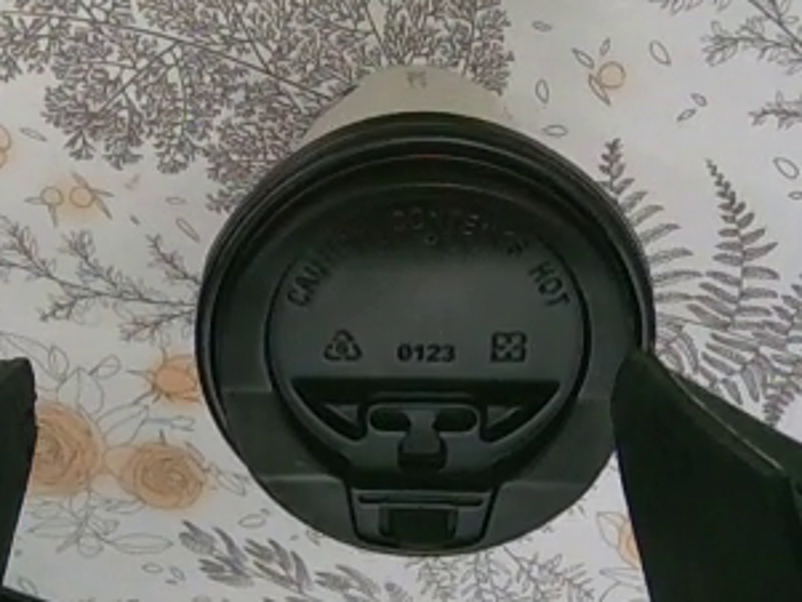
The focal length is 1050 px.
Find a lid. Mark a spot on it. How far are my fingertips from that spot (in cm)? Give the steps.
Where the fingertips would meet: at (324, 381), depth ≈ 14.9 cm
Lid: at (424, 312), depth ≈ 19.2 cm
Ahead = object depth - fingertip depth = 19.2 - 14.9 = 4.3 cm
Right of the fingertips ≈ 1.8 cm
Down from the fingertips ≈ -0.7 cm
Distance = √(ahead² + right² + down²) = √(4.3² + 1.8² + (-0.7)²) = 4.7 cm
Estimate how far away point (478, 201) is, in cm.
18.5
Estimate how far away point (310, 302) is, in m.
0.19
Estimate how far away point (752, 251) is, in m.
0.31
